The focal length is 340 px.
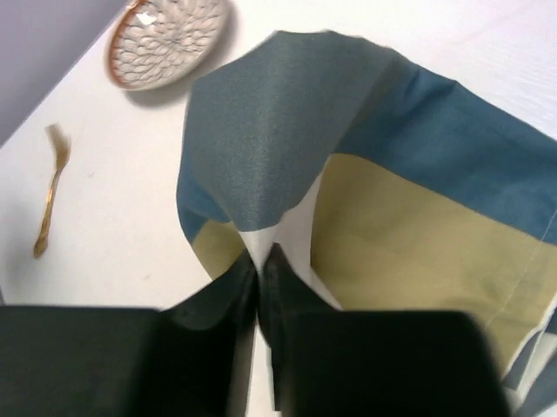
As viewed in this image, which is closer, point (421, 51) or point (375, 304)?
point (375, 304)

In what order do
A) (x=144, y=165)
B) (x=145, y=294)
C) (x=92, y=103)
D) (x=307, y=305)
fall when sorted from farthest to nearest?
1. (x=92, y=103)
2. (x=144, y=165)
3. (x=145, y=294)
4. (x=307, y=305)

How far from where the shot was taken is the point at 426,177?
28.9cm

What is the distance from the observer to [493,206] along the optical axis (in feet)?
0.872

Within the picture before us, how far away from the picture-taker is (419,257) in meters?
0.272

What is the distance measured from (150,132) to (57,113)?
0.242 metres

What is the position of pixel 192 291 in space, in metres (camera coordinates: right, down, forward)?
(-0.089, 0.081, 0.354)

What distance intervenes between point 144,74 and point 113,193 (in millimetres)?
185

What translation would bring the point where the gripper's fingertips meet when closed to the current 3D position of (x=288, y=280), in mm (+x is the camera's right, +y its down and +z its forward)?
(9, 3, -49)

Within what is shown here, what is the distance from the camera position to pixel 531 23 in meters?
0.308

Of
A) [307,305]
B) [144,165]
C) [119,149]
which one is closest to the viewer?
[307,305]

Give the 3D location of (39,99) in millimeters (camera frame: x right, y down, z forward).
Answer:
(-457, -219, 644)

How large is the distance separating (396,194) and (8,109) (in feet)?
2.334

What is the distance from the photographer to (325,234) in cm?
29.3

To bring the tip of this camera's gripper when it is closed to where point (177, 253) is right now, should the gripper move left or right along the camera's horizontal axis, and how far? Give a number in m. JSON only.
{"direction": "left", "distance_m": 0.107}

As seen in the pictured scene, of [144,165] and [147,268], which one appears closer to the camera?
[147,268]

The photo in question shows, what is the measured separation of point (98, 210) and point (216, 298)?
43.3 centimetres

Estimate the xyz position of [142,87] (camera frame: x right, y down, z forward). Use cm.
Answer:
(-19.0, -17.6, 47.0)

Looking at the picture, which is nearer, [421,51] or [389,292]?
[389,292]

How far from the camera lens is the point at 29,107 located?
640 mm

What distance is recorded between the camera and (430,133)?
0.972 feet

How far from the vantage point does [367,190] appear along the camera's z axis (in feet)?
0.972

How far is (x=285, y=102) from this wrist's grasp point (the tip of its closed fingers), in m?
0.063

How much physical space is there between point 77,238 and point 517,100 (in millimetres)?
520

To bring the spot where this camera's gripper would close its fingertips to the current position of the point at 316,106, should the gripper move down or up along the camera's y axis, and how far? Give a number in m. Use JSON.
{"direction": "up", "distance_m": 0.058}

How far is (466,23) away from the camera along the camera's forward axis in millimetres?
332
